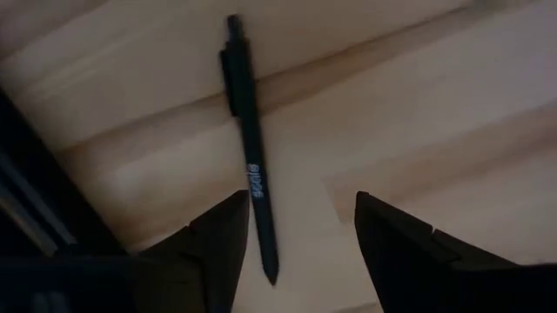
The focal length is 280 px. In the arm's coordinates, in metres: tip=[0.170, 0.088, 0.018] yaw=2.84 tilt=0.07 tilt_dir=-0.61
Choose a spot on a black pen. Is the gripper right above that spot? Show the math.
Black pen: at (250, 165)
Spot straight below the gripper: (305, 172)
Error right in the picture ≈ -0.027 m
Error up in the picture ≈ 0.006 m
Picture right, in the arm's axes = (cos(yaw), sin(yaw)) = (cos(2.84), sin(2.84)) = (-0.955, 0.297)
Picture up, in the arm's axes = (-sin(yaw), cos(yaw)) = (-0.297, -0.955)
Move = error right × picture right + error up × picture up = -0.027 × (-0.955, 0.297) + 0.006 × (-0.297, -0.955) = (0.024, -0.014) m
Goal = tip + move = (0.170, 0.088) + (0.024, -0.014) = (0.194, 0.074) m
Length of the move = √(0.024² + (-0.014)²) = 0.028 m
Lined up (within 0.02 m)? 0.028 ≥ 0.02, so no
